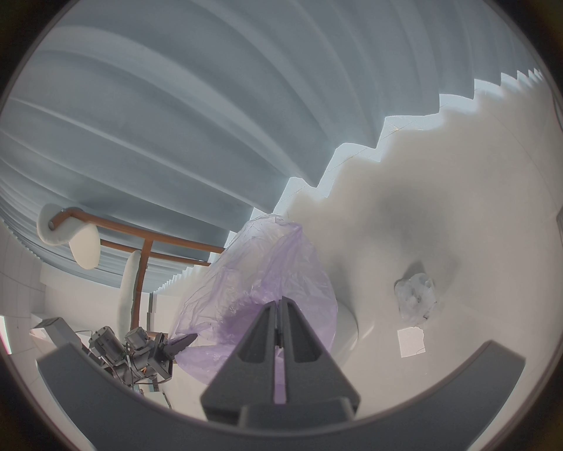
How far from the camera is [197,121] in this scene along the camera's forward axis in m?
0.300

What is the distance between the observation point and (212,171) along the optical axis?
383 mm

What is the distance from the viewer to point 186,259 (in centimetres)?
77.0

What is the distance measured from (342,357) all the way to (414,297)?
0.739 ft

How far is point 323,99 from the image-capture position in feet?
0.927

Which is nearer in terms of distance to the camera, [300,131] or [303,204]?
[300,131]

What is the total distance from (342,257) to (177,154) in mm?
501

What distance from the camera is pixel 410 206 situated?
0.284 metres

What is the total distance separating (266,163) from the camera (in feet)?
1.527

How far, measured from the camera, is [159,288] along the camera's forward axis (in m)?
1.976

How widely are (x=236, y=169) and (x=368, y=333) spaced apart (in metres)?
0.550

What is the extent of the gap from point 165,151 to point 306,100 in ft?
1.203

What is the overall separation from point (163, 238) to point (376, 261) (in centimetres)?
64.0

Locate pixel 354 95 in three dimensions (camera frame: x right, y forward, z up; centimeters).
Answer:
(16.9, 26.1, 29.9)

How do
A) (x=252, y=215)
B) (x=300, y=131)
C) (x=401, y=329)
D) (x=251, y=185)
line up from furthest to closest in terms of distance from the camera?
(x=252, y=215) > (x=251, y=185) > (x=300, y=131) > (x=401, y=329)

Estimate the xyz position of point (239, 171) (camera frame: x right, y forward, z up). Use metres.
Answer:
(-0.124, 0.427, 0.162)

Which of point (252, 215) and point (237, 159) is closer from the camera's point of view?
point (237, 159)

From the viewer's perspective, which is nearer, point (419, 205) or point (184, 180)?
point (419, 205)

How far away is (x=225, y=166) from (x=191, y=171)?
0.309 ft

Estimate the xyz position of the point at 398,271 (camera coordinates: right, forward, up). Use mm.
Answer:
(259, 276, -99)

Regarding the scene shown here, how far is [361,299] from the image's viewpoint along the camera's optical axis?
1.027 feet

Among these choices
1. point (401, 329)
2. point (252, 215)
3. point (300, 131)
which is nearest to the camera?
point (401, 329)

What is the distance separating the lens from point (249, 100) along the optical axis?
0.815 ft
